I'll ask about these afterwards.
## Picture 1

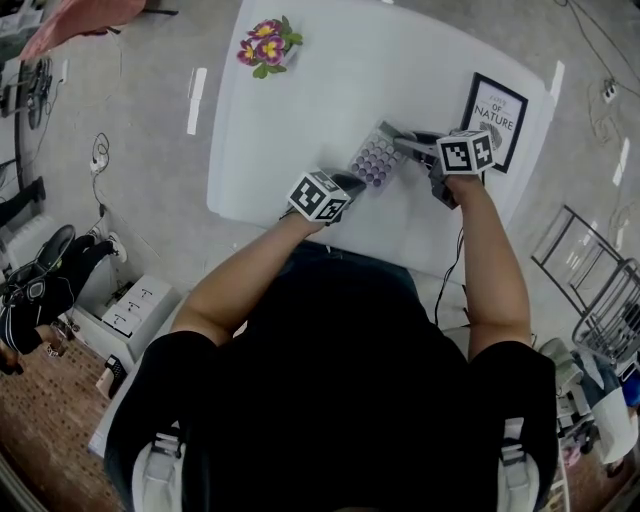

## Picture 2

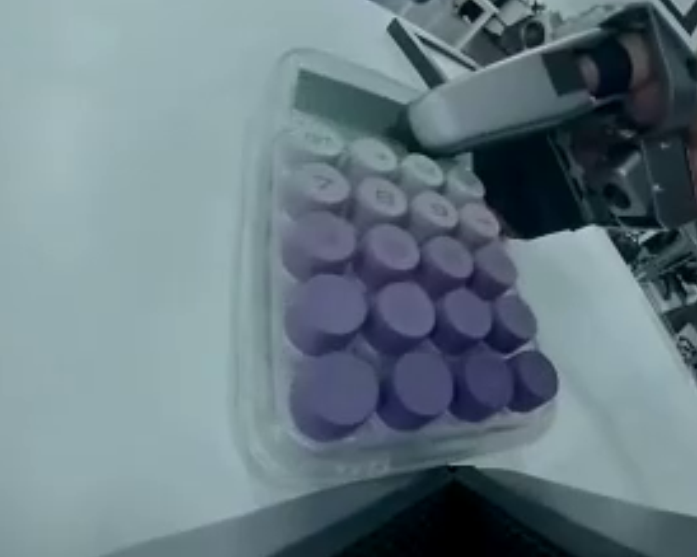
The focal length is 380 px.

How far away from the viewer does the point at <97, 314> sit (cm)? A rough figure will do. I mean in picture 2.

Somewhere near 9 centimeters.

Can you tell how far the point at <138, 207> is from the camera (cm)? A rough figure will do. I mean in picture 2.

That's 12 centimeters.

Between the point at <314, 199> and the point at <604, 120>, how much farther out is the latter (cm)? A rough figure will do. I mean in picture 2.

Looks like 5 centimeters.

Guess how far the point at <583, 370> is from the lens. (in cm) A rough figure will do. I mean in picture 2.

About 21 centimeters.

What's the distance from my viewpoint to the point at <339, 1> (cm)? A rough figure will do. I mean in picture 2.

Roughly 31 centimeters.

